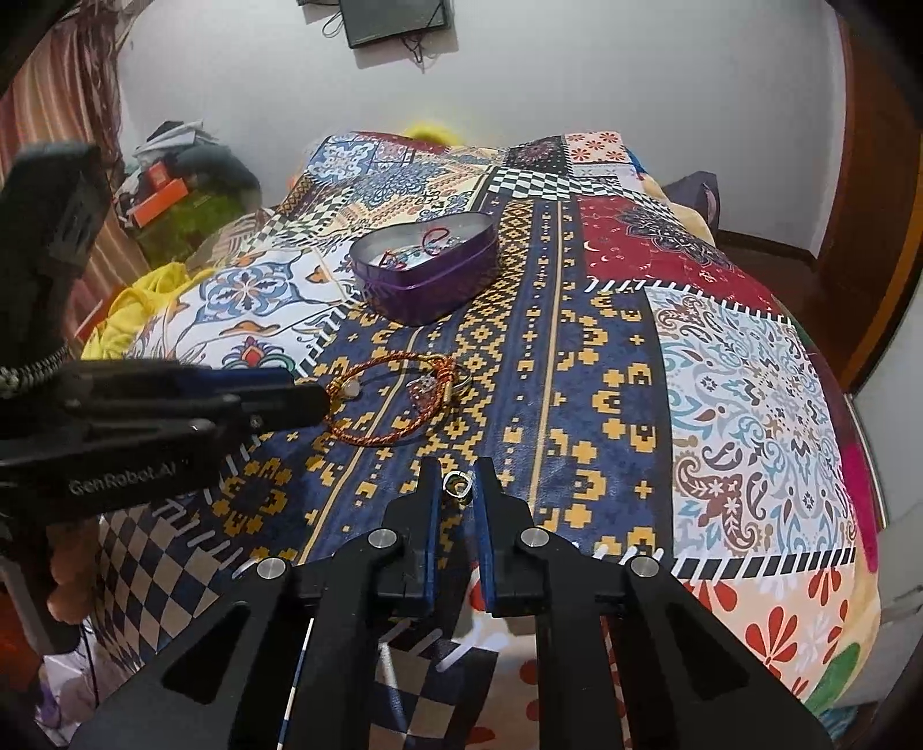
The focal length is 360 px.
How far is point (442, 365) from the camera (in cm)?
16.1
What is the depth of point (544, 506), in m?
0.115
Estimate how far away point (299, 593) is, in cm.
5.9
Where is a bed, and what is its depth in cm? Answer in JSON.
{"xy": [721, 375], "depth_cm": 13.0}
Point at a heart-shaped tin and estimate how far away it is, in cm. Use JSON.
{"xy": [427, 282], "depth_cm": 18.3}
